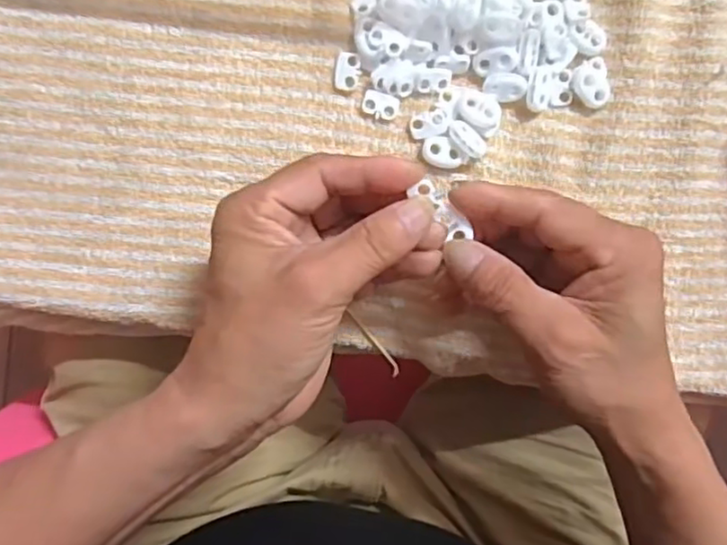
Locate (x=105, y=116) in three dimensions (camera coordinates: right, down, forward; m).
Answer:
(-0.128, -0.077, 0.328)

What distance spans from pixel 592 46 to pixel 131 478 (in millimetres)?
298

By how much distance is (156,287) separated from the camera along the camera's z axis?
1.107ft

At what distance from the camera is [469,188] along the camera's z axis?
0.946 feet

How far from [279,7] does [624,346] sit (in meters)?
0.228

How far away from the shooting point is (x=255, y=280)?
0.859 feet

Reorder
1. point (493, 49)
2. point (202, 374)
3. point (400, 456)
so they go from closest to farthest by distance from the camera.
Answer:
point (202, 374), point (493, 49), point (400, 456)

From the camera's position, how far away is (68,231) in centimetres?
33.1

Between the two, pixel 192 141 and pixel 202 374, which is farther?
pixel 192 141

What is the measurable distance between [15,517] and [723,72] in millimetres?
394

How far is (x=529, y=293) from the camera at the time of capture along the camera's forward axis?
0.911ft

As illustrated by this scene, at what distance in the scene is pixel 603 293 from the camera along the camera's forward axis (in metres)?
0.270

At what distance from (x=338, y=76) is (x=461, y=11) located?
0.067 m

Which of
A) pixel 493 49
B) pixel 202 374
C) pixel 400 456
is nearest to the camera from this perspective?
pixel 202 374

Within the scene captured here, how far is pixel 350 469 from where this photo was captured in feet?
1.337

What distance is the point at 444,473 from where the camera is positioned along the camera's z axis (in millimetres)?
442

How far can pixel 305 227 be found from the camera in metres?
0.297

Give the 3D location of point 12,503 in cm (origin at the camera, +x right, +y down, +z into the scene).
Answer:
(-14.2, 9.3, 26.6)

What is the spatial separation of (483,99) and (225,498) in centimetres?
27.7

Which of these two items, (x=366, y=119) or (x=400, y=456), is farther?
(x=400, y=456)

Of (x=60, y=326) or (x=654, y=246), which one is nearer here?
(x=654, y=246)

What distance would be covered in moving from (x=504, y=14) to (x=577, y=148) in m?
0.078

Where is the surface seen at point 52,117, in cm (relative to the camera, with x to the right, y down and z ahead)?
(-15.4, -7.7, 32.7)
